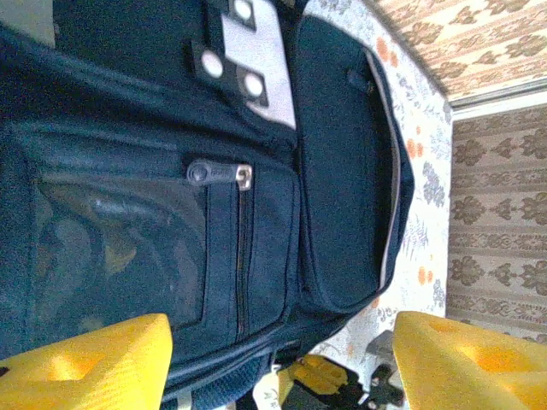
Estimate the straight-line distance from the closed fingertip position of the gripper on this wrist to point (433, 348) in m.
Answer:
0.039

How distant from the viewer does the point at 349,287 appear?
0.265 metres

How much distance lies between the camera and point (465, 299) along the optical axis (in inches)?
29.13

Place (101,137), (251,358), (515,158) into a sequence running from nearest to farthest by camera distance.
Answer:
(101,137), (251,358), (515,158)

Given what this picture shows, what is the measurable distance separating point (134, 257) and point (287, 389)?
0.216 meters

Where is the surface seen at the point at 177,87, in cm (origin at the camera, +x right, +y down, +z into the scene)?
(-5.2, -6.2, 17.5)

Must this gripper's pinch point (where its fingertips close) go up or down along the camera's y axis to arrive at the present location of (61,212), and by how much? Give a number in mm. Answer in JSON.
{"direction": "up", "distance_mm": 32}

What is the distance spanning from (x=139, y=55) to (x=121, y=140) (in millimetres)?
47

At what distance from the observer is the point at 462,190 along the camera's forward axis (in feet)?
2.607

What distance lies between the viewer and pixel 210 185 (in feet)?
0.602

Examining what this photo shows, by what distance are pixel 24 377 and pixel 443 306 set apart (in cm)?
77.5

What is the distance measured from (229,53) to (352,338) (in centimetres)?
39.9

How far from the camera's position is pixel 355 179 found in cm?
29.3

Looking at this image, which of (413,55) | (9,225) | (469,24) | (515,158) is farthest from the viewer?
(515,158)

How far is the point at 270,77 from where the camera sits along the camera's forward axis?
0.229 meters

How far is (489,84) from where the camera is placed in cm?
74.5

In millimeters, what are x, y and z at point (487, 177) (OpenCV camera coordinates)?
(488, -65, 763)

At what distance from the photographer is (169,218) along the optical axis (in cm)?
16.8

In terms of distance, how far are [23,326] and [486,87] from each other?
0.914 meters

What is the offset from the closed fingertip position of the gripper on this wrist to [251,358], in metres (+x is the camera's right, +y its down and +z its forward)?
(-0.019, 0.074, 0.142)

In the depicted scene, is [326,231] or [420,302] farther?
[420,302]

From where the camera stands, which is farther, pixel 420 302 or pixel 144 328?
pixel 420 302

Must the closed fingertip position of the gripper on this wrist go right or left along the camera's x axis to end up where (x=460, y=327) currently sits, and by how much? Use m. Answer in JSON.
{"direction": "right", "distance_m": 0.041}

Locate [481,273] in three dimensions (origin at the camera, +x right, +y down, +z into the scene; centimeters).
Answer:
(45.3, 15.1, 72.9)

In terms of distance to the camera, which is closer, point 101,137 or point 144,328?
point 144,328

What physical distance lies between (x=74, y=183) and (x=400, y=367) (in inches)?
5.34

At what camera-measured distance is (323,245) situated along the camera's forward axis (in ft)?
0.806
